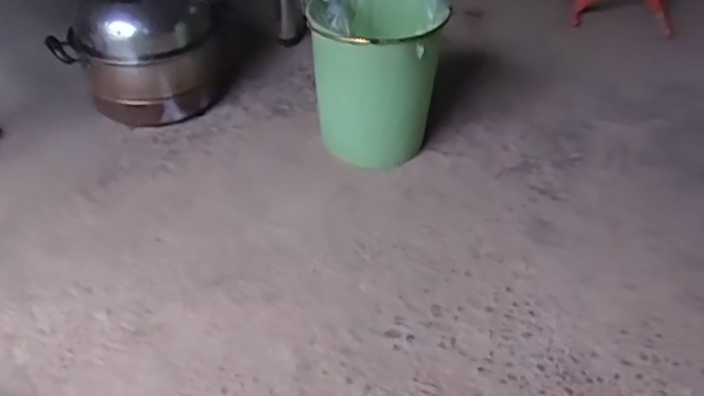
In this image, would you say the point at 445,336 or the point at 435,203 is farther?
the point at 435,203

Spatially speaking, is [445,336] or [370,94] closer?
[445,336]

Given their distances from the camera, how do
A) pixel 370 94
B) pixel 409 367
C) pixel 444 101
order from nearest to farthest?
pixel 409 367 < pixel 370 94 < pixel 444 101

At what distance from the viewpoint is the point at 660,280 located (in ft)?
3.244

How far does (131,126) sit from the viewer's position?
132.1 centimetres

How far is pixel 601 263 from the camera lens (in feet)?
3.365

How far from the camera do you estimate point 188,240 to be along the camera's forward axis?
41.68 inches

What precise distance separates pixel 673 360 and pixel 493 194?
40.3 cm

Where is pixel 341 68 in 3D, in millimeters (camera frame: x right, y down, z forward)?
(-17, -210, 1063)

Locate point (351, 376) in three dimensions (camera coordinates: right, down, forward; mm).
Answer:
(-1, 233, 865)

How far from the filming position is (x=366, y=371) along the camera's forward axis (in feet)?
2.858

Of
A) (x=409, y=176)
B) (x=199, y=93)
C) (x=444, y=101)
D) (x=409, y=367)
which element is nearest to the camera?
(x=409, y=367)

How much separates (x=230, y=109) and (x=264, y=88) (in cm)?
9.8

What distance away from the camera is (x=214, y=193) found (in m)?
1.152

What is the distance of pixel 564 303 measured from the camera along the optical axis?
37.89 inches

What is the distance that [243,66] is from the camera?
1.426 m

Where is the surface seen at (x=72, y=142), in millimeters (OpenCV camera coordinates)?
(-559, -112, 1298)

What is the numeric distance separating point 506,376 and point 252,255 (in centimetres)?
42.2

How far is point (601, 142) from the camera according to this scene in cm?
126.8

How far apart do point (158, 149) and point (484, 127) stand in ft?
2.079

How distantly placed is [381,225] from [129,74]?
1.850 ft

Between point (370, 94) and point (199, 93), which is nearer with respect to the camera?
point (370, 94)

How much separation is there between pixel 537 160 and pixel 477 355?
0.490 metres
